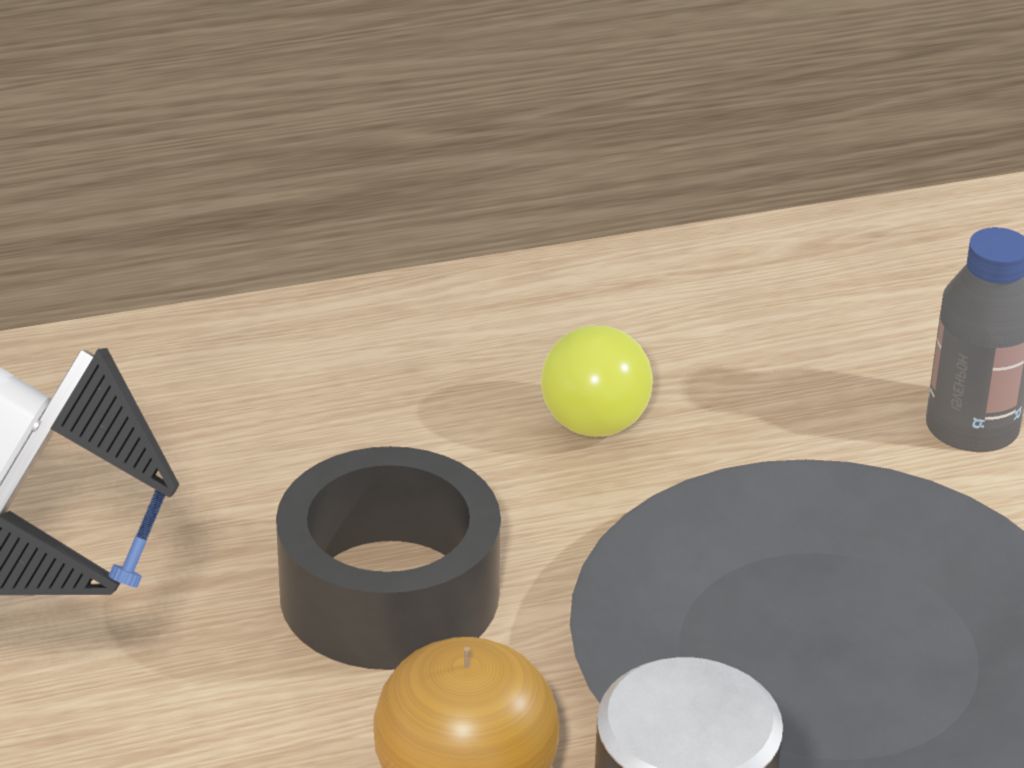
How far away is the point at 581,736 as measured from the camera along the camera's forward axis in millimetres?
1235

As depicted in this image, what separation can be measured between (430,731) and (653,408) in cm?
32.4

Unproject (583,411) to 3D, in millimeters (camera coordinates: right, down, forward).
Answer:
(36, 14, 1372)

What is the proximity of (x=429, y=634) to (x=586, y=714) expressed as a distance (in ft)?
0.266

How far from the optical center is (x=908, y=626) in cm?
129.0

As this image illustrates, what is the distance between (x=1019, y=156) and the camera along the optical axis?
281.7 centimetres

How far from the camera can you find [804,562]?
1.324m

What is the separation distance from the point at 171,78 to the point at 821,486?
1.685m

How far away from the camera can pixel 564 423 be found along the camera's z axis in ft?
4.551

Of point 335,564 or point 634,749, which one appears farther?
point 335,564

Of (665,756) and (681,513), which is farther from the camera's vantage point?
(681,513)

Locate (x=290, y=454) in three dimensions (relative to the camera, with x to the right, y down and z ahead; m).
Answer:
(-0.112, 0.036, 1.389)

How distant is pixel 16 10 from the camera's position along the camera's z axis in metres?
3.018

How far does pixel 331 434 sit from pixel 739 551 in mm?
223

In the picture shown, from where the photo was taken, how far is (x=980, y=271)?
4.418ft

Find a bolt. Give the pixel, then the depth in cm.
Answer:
(138, 544), 104.3 cm

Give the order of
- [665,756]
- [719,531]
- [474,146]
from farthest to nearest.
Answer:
[474,146] → [719,531] → [665,756]

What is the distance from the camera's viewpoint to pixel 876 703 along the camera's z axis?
49.16 inches
